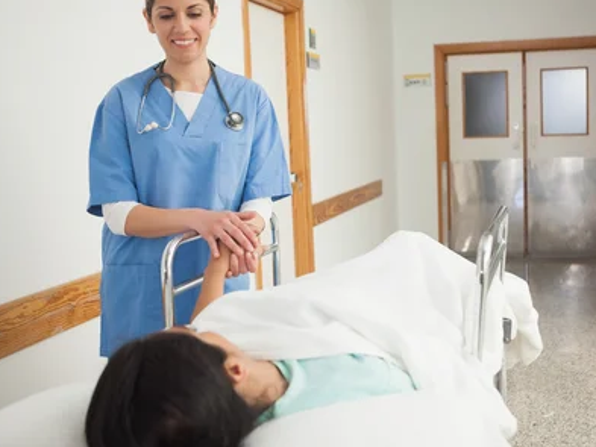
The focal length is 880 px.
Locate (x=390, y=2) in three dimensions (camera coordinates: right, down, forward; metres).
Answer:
(0.79, -1.89, 7.47)

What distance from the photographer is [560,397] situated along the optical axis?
12.3 feet

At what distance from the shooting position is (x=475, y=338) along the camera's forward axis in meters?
1.88

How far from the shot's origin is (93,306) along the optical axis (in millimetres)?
2999

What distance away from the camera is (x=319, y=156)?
18.2 feet

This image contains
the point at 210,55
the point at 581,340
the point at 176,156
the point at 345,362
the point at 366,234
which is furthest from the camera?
the point at 366,234

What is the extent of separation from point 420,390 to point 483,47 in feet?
20.5

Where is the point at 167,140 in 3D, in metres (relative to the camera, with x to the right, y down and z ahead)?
(-0.31, -0.20, 2.07)

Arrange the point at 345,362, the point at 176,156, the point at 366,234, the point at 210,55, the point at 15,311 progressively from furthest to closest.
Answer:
1. the point at 366,234
2. the point at 210,55
3. the point at 15,311
4. the point at 176,156
5. the point at 345,362

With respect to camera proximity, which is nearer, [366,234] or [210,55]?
[210,55]

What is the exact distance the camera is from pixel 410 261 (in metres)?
2.17

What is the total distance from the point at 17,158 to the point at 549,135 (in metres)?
5.61

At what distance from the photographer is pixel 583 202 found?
7329 mm

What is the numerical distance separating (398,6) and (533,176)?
6.11 ft

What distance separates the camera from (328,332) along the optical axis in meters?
1.63

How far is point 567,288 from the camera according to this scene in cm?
612

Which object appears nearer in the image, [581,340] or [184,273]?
[184,273]

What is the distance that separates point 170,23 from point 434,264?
2.82 feet

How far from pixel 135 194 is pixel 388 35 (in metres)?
5.67

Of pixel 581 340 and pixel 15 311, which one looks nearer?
pixel 15 311

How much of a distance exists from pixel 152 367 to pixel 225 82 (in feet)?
3.76

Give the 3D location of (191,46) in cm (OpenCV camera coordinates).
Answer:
(-24, -41, 203)

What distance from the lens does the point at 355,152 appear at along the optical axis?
6.38 m
